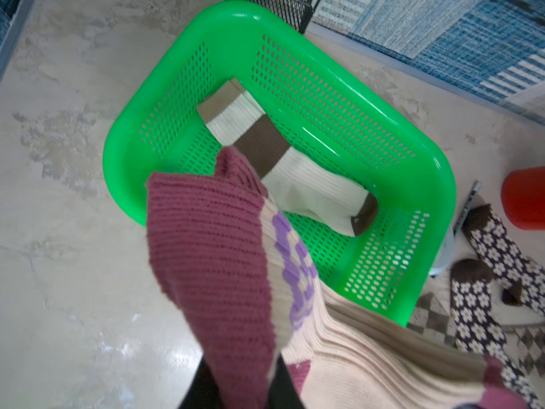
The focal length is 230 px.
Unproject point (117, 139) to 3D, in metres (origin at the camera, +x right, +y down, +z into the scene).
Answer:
(-0.151, -0.059, 0.207)

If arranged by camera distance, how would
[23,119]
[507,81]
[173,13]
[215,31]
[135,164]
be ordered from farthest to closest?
[507,81] > [173,13] > [23,119] > [215,31] > [135,164]

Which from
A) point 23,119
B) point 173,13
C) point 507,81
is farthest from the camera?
point 507,81

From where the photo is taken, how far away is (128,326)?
0.284 m

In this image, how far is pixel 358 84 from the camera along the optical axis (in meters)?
0.280

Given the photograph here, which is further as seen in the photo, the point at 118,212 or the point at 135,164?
the point at 118,212

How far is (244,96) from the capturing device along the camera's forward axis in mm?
325

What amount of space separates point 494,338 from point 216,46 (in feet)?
1.957

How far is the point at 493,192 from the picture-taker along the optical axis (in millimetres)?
449

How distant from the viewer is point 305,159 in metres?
0.340

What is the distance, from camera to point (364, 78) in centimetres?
40.1

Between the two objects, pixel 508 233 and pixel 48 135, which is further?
pixel 508 233

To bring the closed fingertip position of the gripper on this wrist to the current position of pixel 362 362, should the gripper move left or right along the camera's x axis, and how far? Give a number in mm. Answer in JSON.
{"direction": "right", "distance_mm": 71}

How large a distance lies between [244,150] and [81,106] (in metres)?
0.231

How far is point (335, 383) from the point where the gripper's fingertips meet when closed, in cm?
11.6

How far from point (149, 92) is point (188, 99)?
66mm

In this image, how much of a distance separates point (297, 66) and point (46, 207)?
0.362 meters

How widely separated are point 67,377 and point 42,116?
317mm

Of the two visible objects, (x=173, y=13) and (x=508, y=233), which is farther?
(x=508, y=233)

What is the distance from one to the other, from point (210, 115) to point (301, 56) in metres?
0.135

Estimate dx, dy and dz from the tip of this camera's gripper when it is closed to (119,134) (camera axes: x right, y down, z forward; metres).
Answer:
(-0.140, -0.112, 0.112)

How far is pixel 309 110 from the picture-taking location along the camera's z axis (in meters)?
0.329

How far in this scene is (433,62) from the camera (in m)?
0.435

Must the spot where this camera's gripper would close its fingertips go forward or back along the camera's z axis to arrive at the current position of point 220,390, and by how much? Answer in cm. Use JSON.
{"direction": "back", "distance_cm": 3.5}

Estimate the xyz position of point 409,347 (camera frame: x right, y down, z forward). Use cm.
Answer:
(10.1, 10.0, 18.5)

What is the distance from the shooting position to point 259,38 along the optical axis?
266mm

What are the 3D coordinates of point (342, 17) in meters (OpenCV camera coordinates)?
(0.115, -0.295, 0.391)
